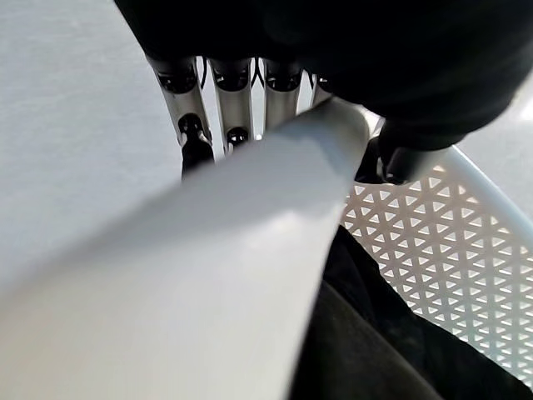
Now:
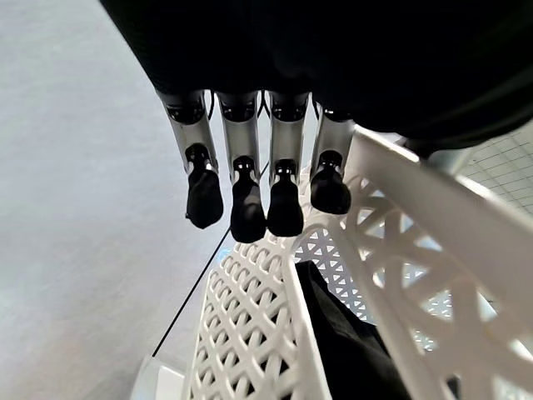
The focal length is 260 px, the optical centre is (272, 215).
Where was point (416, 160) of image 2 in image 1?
moved
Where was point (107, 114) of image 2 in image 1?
[128, 148]
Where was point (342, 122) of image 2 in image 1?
on the gripper
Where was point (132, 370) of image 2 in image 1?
out of view
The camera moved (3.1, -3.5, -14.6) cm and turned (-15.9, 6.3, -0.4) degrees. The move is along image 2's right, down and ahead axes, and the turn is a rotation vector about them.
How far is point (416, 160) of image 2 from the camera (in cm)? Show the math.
Same point in image 1: it moved, so can't triangulate
Depth by eye ≈ 8.9 cm
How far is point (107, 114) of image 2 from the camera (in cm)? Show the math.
Same point in image 1: (128, 148)
Lens distortion: small
With the camera's turn undone = (128, 148) rotated by (15.9, -6.3, 0.4) degrees = (66, 52)
Parallax in y = 52 - 114 = -62 px
Pixels from centre = 52 - 215 = -163 px
Depth = (focal length · move down - pixels from centre · move ahead) / parallax = (260 · (-3.5) - (-163) · (-14.6)) / (-62) = (-910 - 2379.8) / (-62) = -3289.8 / (-62) = 53.1 cm
